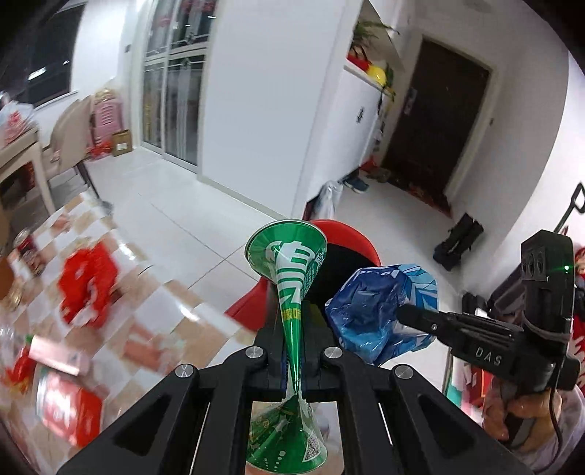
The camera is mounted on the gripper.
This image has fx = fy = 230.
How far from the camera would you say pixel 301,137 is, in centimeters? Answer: It's 103.7 cm away.
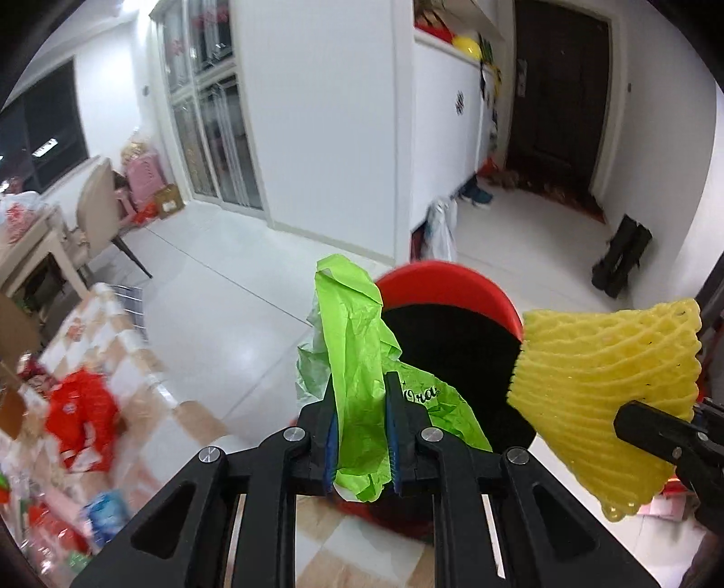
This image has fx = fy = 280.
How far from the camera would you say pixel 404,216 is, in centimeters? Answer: It's 105.4 cm away.
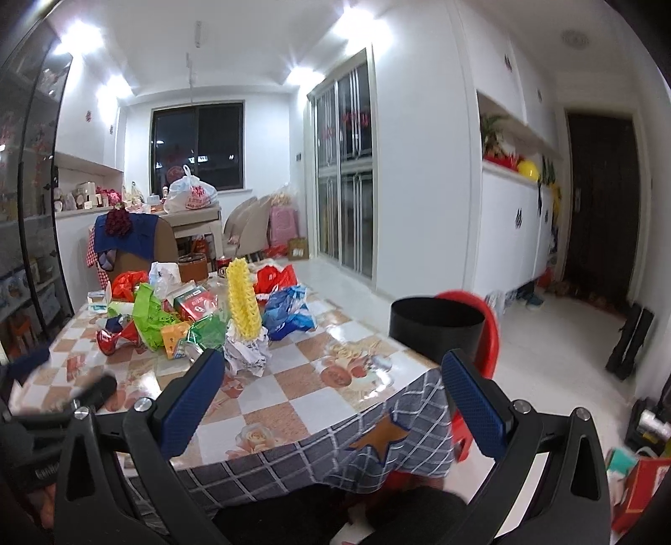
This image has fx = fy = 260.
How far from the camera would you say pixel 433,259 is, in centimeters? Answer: It's 145.9 cm away.
